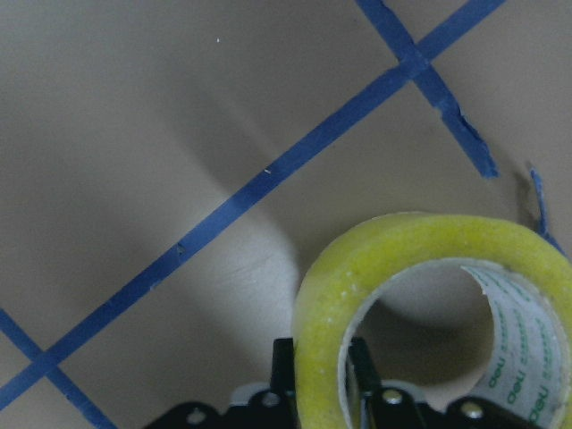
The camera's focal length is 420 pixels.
Operator: From where the fingers are now, what move reaches the roll? Give all three directions. (Unit: metres)
Robot: Roughly 0.065 metres to the right, 0.041 metres up and 0.021 metres back.
